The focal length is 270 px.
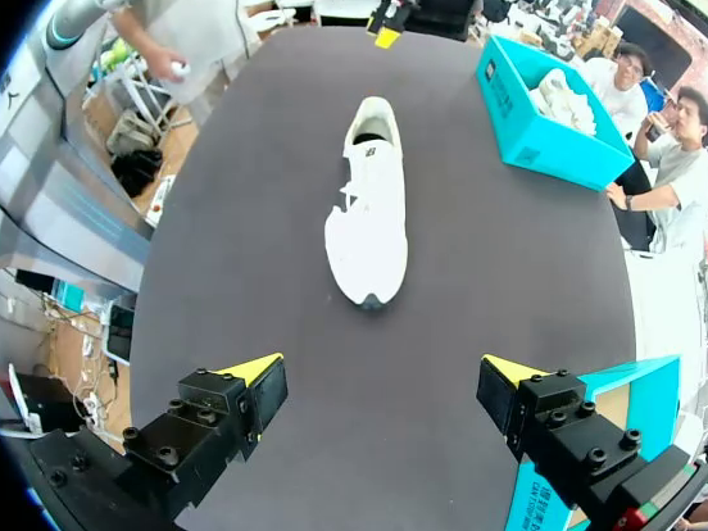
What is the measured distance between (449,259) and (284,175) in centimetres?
30.2

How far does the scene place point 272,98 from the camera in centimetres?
50.3

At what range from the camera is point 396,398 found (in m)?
0.320

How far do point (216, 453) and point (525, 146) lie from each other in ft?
1.798

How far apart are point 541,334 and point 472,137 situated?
39.3 centimetres

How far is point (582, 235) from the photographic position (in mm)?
393

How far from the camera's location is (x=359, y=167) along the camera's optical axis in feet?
1.077

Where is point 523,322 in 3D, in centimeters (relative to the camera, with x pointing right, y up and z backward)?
(25.6, -8.9, -34.6)

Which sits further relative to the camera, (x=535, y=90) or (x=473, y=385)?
(x=535, y=90)

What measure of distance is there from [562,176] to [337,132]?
0.476m

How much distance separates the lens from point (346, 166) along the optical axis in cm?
43.4

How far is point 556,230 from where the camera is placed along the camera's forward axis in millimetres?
396

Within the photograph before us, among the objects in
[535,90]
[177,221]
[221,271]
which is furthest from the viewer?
[535,90]

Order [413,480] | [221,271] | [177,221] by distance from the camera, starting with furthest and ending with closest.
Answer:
1. [177,221]
2. [221,271]
3. [413,480]

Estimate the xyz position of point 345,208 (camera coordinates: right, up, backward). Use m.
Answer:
(-0.012, 0.079, -0.372)

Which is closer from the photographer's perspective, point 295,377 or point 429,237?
point 295,377

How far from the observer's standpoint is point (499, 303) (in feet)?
1.172

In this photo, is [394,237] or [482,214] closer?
[394,237]

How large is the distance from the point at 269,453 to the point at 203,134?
608mm

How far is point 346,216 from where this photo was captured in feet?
1.094

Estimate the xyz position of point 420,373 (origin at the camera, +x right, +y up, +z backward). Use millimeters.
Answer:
(85, -144, -329)

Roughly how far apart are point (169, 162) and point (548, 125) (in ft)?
6.426

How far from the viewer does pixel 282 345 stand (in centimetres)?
34.4
